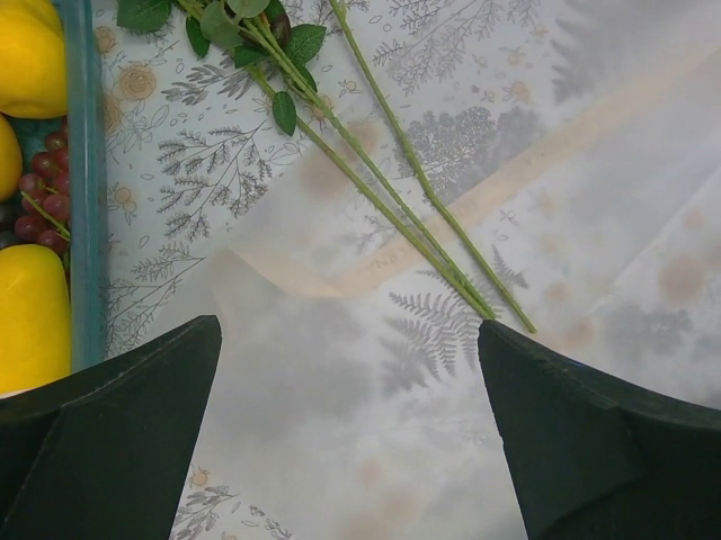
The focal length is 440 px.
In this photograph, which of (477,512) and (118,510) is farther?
(477,512)

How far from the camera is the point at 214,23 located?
309 millimetres

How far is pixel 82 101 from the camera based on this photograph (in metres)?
0.258

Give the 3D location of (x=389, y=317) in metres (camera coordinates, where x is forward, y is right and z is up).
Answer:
(0.366, 0.031, -0.036)

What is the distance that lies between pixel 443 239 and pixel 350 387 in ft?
0.476

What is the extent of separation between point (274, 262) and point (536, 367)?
0.275 meters

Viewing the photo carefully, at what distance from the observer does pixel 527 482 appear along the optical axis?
10.8cm

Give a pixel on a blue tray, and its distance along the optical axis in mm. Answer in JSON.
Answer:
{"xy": [79, 225], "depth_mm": 263}

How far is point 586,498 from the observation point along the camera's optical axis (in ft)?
0.268

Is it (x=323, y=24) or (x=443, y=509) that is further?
(x=443, y=509)

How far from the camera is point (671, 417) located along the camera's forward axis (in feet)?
0.222

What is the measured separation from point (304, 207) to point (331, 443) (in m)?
0.197

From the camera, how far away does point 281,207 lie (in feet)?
1.160

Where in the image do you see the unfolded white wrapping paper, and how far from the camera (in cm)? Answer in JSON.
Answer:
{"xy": [338, 415], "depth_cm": 36.7}

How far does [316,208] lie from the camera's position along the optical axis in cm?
35.6

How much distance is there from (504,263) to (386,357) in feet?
0.414

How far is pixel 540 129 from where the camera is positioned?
36.8 centimetres

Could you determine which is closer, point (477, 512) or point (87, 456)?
point (87, 456)

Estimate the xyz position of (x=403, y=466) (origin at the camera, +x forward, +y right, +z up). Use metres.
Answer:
(0.375, 0.044, -0.164)
